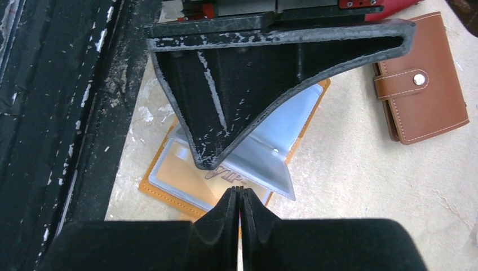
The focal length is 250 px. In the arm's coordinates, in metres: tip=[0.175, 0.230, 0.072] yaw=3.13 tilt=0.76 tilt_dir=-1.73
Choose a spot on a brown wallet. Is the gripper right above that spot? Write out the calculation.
Brown wallet: at (423, 79)
Going straight down, the gripper lands at: (229, 181)
Gap right in the image ≈ 0.163 m
Gap up in the image ≈ 0.086 m
Image right, in the arm's axes = (cos(yaw), sin(yaw)) = (cos(3.13), sin(3.13)) = (-1.000, 0.012)
Image up, in the arm's axes = (-sin(yaw), cos(yaw)) = (-0.012, -1.000)
Move = gap right × image right + gap up × image up = 0.163 × (-1.000, 0.012) + 0.086 × (-0.012, -1.000) = (-0.164, -0.084) m
Target = tip + move = (0.175, 0.230) + (-0.164, -0.084) = (0.011, 0.146) m
Distance to move = √((-0.164)² + (-0.084)²) = 0.184 m
Lined up (within 0.02 m)? 0.184 ≥ 0.02, so no
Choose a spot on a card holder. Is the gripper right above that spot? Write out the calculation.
Card holder: at (175, 200)
Going straight down, the gripper lands at: (229, 181)
Gap right in the image ≈ -0.046 m
Gap up in the image ≈ -0.016 m
Image right, in the arm's axes = (cos(yaw), sin(yaw)) = (cos(3.13), sin(3.13)) = (-1.000, 0.012)
Image up, in the arm's axes = (-sin(yaw), cos(yaw)) = (-0.012, -1.000)
Move = gap right × image right + gap up × image up = -0.046 × (-1.000, 0.012) + (-0.016) × (-0.012, -1.000) = (0.046, 0.015) m
Target = tip + move = (0.175, 0.230) + (0.046, 0.015) = (0.221, 0.245) m
Distance to move = √(0.046² + 0.015²) = 0.048 m
Lined up (within 0.02 m)? 0.048 ≥ 0.02, so no
